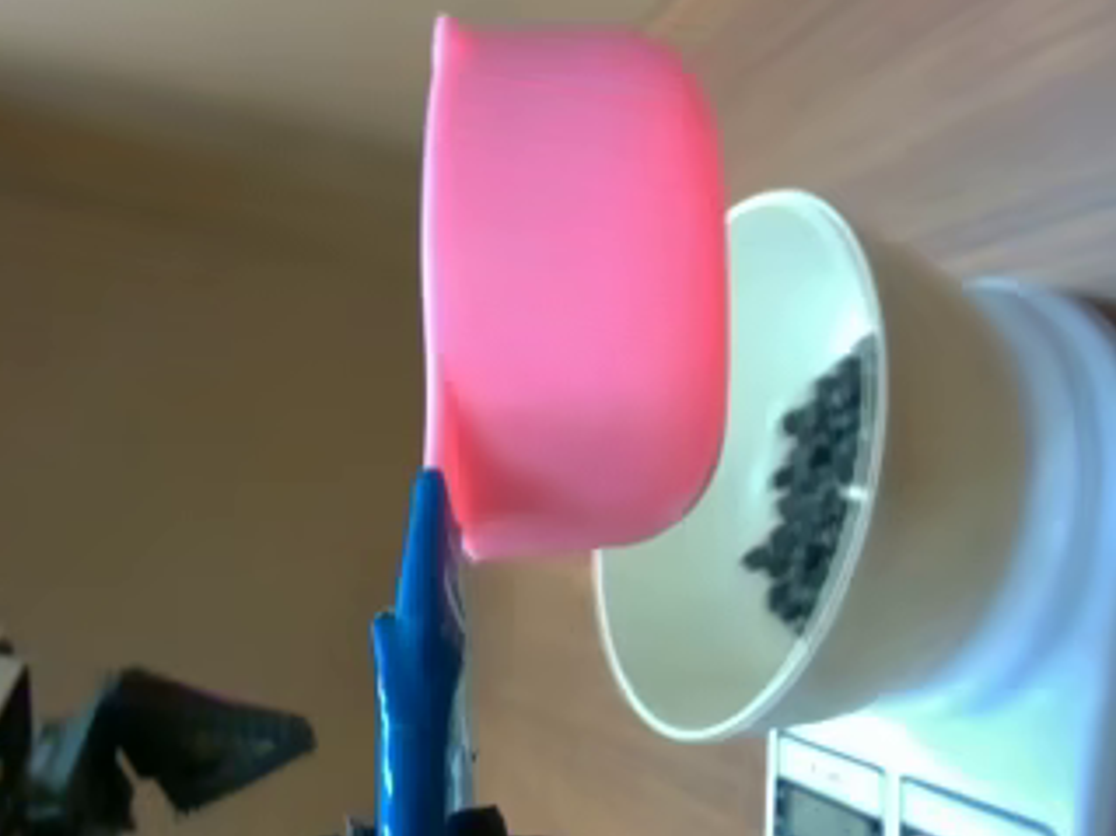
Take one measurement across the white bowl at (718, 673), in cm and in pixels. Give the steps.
Actual size: about 13.4 cm
Edge pixels: (735, 732), (918, 259)
Apparent size = sqrt((918 - 735)^2 + (732 - 259)^2) = 507 px
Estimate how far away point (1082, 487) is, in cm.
29.8
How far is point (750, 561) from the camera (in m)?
0.415
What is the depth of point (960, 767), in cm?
33.2
